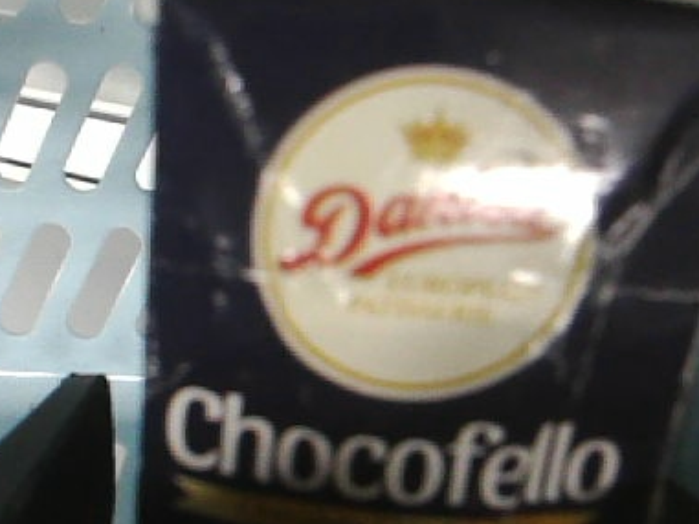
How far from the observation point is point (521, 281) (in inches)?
2.66

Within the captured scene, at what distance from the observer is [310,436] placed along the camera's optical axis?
7.2 cm

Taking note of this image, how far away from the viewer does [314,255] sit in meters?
0.067

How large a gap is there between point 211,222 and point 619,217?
29 mm

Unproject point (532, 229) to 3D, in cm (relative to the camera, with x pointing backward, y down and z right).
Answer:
(-6.6, -0.2, 1.3)

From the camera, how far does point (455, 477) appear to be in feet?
0.209

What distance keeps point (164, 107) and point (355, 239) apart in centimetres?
1.7

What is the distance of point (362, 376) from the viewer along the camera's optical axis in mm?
70

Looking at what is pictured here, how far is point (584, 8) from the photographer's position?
0.205 feet

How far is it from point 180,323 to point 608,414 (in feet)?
0.106

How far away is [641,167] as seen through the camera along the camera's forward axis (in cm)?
6.5

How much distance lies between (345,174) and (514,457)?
23 mm

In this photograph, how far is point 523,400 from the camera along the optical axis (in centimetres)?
6.3

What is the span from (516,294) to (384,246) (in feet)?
0.034

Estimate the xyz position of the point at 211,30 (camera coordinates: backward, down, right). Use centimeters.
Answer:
(-6.3, -1.6, -1.0)

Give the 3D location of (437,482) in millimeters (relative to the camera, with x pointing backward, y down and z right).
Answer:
(-70, 17, 7)

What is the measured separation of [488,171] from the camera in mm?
65

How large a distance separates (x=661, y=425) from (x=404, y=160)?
0.097ft
